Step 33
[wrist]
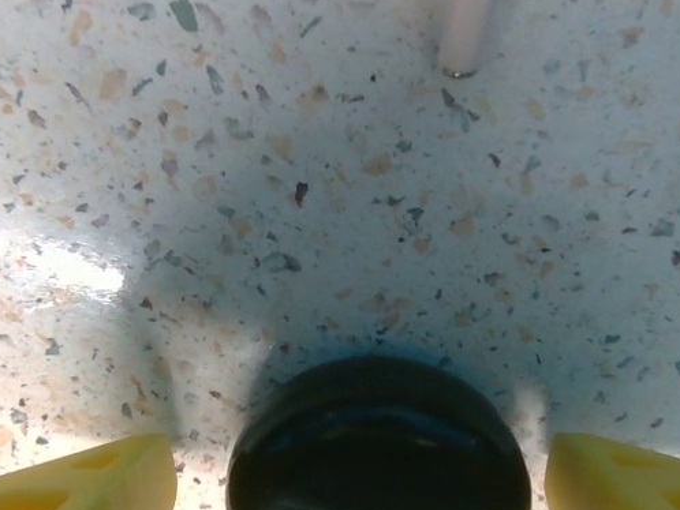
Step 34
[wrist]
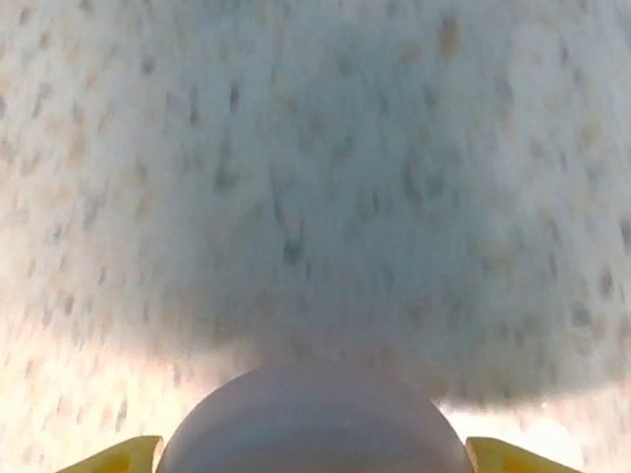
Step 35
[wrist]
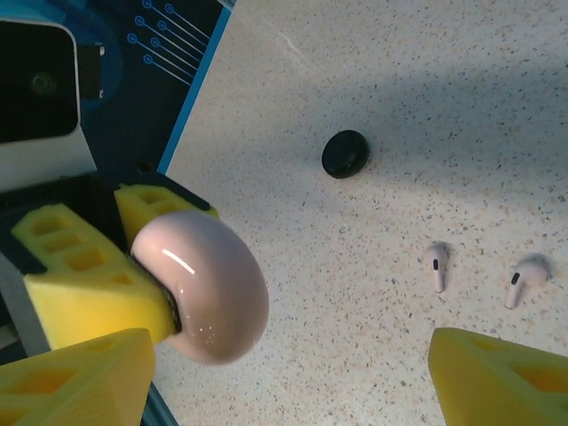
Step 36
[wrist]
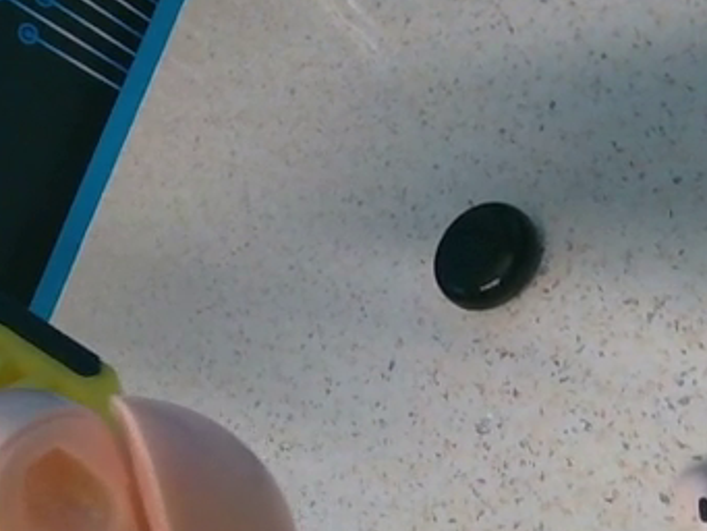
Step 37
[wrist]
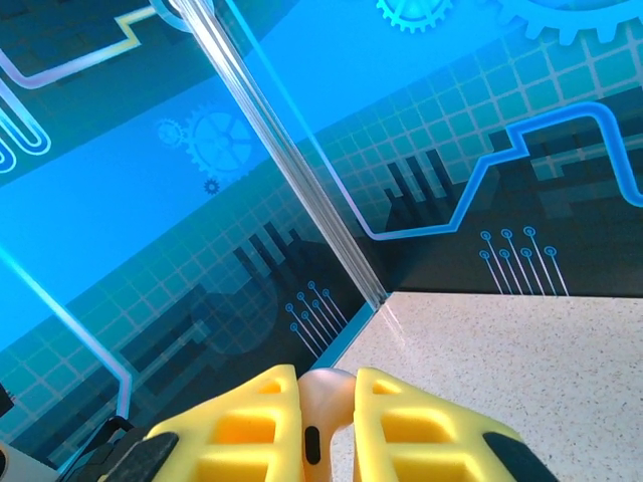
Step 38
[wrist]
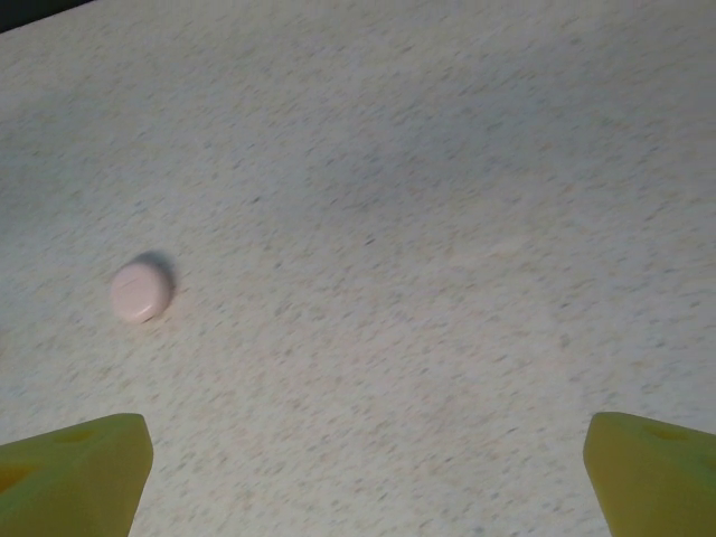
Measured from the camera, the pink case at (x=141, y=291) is 14 in away.
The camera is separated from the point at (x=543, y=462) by 11 in.
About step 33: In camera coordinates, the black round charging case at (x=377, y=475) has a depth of 3 in.
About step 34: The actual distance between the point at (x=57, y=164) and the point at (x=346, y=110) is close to 2 in.
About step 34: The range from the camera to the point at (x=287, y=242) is 4 in.
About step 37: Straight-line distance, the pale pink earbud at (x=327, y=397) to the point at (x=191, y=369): 27 in.
